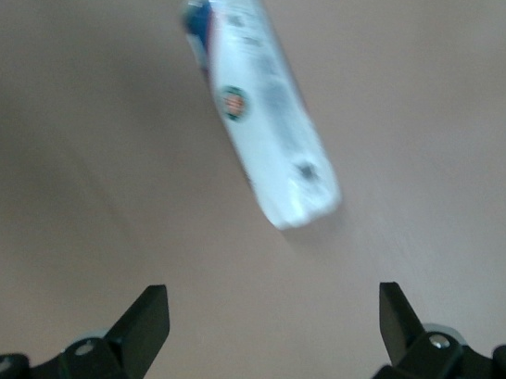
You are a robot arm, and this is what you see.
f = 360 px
Per the wrist feed, pointing the jaws at the can at column 259, row 144 needs a move up.
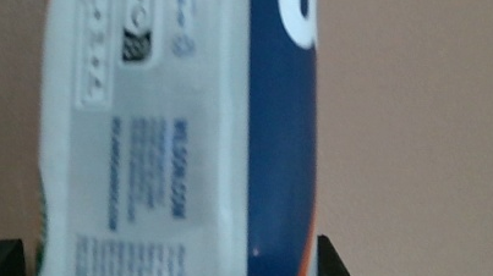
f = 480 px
Per the wrist feed, pointing the jaws at the tennis can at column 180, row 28 needs a move up.
